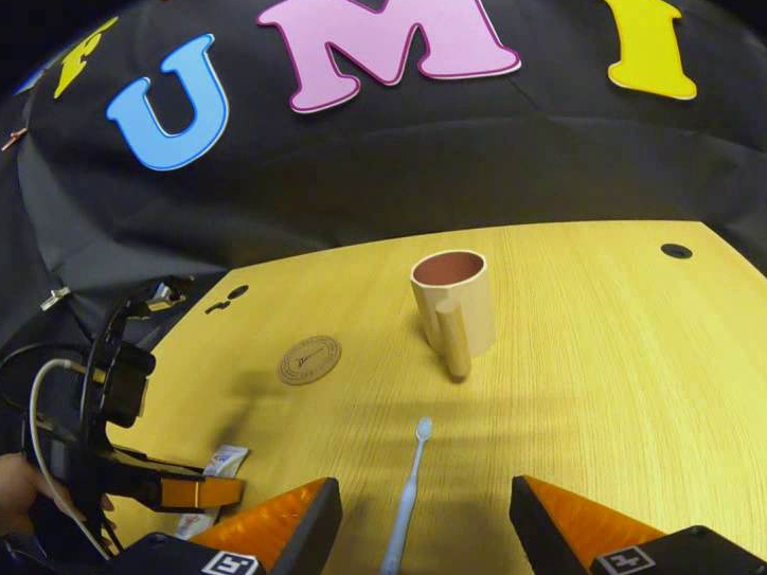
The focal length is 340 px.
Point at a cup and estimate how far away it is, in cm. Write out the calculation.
Location: (440, 271)
Opposite edges: (421, 322), (492, 303)
Apparent span = √((492 - 421)² + (322 - 303)²) = 73 px
Actual span ≈ 7.3 cm
Depth = focal length · actual span / apparent span = 340 · 7.3 / 73 = 34.0 cm
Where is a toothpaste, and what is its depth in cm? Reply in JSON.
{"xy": [236, 453], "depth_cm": 30.1}
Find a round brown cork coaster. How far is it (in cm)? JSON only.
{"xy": [313, 356], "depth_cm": 42.2}
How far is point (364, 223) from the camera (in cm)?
61.8
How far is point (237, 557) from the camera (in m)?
0.067
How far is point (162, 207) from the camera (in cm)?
56.5
